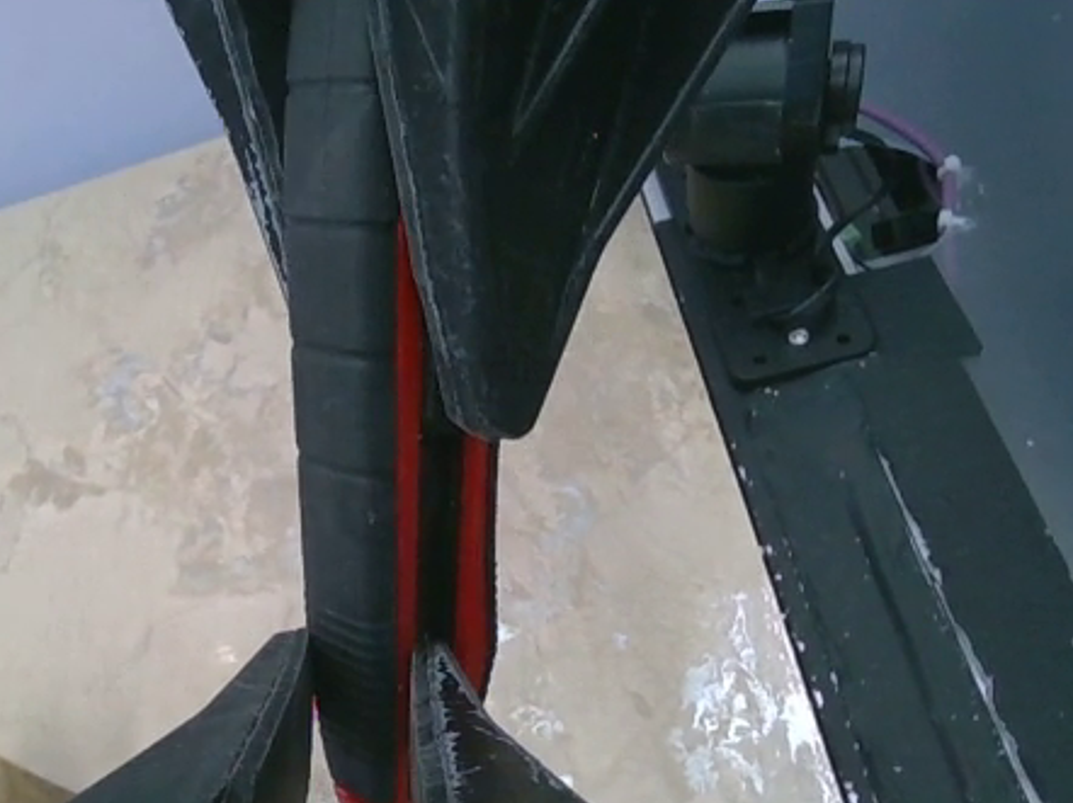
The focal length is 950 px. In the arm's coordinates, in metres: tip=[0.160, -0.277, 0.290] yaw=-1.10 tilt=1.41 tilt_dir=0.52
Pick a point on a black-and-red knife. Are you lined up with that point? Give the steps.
Black-and-red knife: at (345, 408)
Where the gripper would land if lowered straight down: (361, 670)
Error right in the image ≈ 0.013 m
Error up in the image ≈ 0.018 m
Image right, in the arm's axes = (cos(yaw), sin(yaw)) = (cos(-1.10), sin(-1.10)) = (0.454, -0.891)
Image up, in the arm's axes = (-sin(yaw), cos(yaw)) = (0.891, 0.454)
Move = error right * image right + error up * image up = 0.013 * (0.454, -0.891) + 0.018 * (0.891, 0.454) = (0.022, -0.003) m
Goal = tip + move = (0.160, -0.277) + (0.022, -0.003) = (0.182, -0.280) m
Length of the move = sqrt(0.022^2 + (-0.003)^2) = 0.022 m
Lined up (within 0.02 m)? 0.022 >= 0.02, so no
